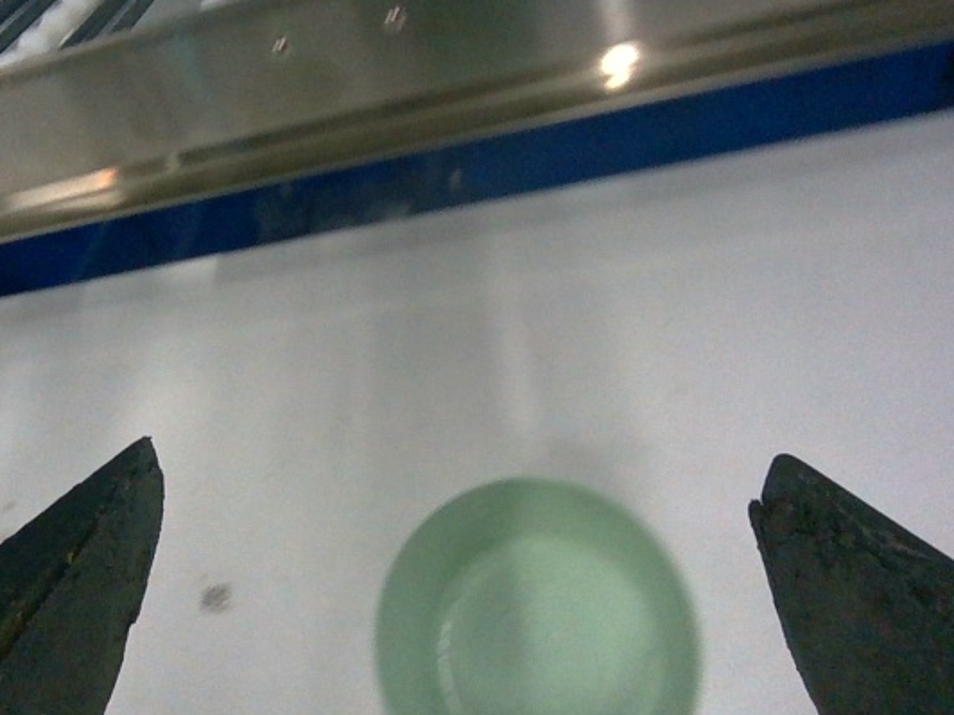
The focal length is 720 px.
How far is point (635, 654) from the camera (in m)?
0.288
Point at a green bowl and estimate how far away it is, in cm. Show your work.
Location: (533, 604)
Opposite edges: (381, 599), (687, 599)
Size in pixels = 687 − 381 = 306 px
Physical size ≈ 12.4 cm
Depth = focal length × physical size / size in pixels = 720 × 12.4 / 306 = 29.2 cm
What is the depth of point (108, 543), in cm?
8.2
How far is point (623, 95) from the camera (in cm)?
36.3
